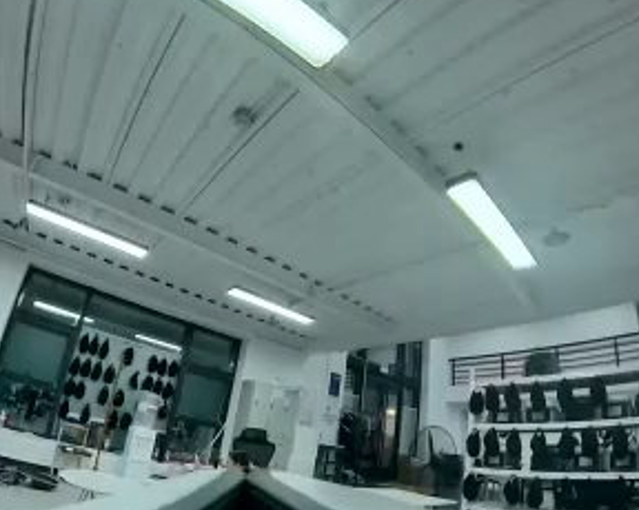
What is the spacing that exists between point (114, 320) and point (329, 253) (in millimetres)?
3221

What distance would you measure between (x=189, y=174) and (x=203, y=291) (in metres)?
2.510

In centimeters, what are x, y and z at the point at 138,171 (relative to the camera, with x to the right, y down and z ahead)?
(-141.5, -71.2, 243.0)

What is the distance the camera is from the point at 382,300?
14.125 feet

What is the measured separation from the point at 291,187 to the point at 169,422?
384.3 cm

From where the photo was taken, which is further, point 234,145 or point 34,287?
point 34,287

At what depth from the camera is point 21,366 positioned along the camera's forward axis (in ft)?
9.888

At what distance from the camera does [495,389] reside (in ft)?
9.958

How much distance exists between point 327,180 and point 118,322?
3660mm

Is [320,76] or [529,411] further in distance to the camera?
[529,411]

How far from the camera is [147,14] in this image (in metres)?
1.391

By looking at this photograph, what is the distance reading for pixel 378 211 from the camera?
2759 millimetres

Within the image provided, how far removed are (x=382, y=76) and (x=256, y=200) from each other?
1.408m

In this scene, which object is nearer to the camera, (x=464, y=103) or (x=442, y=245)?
(x=464, y=103)

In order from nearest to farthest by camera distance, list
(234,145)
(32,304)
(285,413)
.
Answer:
(234,145)
(32,304)
(285,413)

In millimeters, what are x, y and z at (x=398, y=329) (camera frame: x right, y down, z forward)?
(1154, 1045, 4799)

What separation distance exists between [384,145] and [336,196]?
32.40 inches

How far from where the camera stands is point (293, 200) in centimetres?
270.9

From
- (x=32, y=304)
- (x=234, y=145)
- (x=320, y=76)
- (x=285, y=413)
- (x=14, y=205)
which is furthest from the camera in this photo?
(x=285, y=413)

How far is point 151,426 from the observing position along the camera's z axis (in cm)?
352.4

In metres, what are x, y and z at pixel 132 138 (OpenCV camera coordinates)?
(-1.295, -0.880, 2.127)

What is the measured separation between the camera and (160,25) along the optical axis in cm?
145.4

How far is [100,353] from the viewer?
3.824 m
